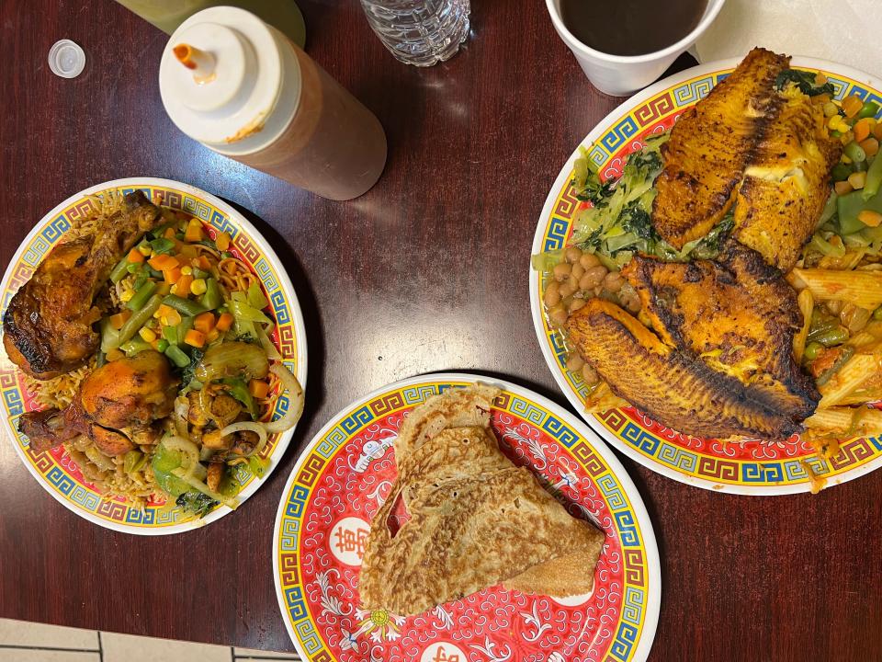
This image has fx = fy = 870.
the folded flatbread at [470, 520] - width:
15.6 cm
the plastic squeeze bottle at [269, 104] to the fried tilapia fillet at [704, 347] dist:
29.5 cm
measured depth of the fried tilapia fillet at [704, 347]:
53.2 cm
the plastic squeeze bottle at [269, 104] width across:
7.3 cm
